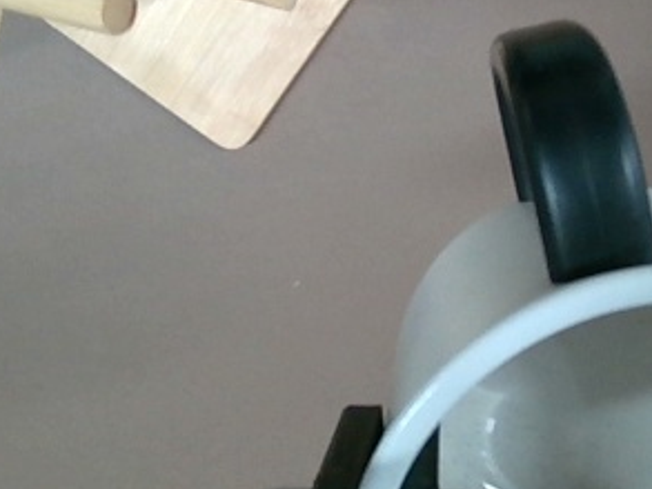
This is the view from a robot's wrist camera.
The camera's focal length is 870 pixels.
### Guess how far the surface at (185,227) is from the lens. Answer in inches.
Roughly 21.4 inches.

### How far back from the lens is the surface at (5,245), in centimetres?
I'd estimate 56.8 centimetres.

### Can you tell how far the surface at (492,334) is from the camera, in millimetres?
Depth: 114 millimetres.

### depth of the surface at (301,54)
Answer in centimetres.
About 49.2 centimetres from the camera.

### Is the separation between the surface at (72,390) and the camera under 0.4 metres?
no

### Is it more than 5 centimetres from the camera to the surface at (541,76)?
yes

